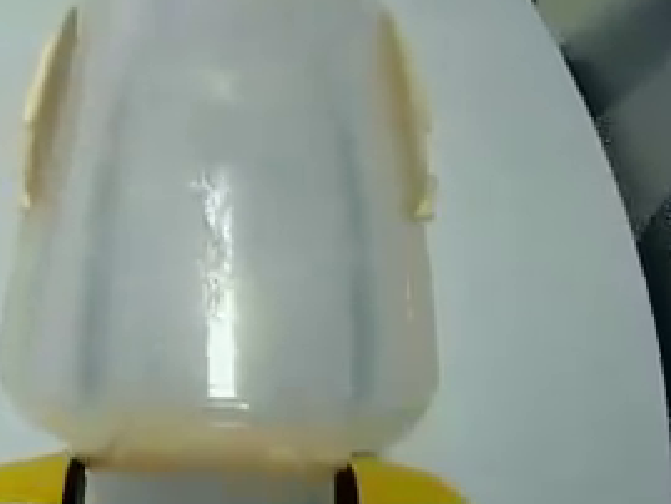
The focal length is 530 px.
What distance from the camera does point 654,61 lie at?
0.252 m

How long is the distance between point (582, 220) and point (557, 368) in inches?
2.96

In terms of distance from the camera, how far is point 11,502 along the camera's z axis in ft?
0.254

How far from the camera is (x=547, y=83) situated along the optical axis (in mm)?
276

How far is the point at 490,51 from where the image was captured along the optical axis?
277mm

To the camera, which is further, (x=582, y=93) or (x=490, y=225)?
(x=582, y=93)

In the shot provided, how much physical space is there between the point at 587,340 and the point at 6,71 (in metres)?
0.314

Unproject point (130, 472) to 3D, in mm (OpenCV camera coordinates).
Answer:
(-67, 78, 162)

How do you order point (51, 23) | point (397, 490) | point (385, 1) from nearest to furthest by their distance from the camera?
point (397, 490) < point (51, 23) < point (385, 1)

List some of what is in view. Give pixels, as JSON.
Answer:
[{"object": "container", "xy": [218, 198]}]

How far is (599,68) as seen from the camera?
0.922 feet

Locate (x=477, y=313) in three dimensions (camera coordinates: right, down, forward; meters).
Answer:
(0.060, 0.026, 0.215)

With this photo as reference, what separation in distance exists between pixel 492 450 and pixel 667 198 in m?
0.181

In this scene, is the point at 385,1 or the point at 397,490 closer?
the point at 397,490

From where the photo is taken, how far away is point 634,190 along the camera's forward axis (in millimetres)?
280

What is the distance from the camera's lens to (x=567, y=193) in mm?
247

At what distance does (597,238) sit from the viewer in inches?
9.46

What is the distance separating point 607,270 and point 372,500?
0.190 m
